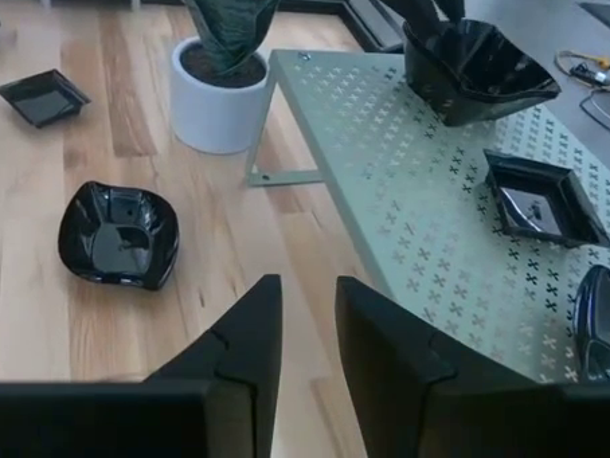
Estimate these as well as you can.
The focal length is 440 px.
- Is the gripper situated to the left of the black plate seen at <120, 222>? Write 1 for yes and 0 for no.
- 0
- In image terms, is the needed movement of the square plate seen at <45, 96> to the left or to the right to align it with the gripper?
- Right
- Will moving the gripper forward by 10 centimeters overshoot the black plate seen at <120, 222> at the fingertips? Write 1 for yes and 0 for no.
- 0
- Toward the square plate seen at <45, 96>, does the black plate seen at <120, 222> need to move up or down in the image?
- Up
